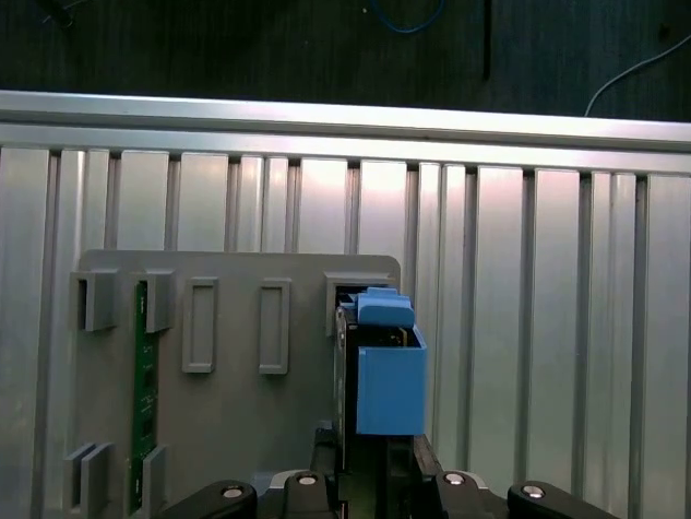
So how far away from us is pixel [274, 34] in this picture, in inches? about 43.8in
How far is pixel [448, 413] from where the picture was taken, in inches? about 11.2in
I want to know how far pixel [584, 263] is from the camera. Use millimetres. about 295mm
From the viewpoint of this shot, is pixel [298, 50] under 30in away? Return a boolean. false
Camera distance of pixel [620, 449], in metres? about 0.288m
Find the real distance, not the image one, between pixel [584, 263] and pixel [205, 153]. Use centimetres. about 26.7cm
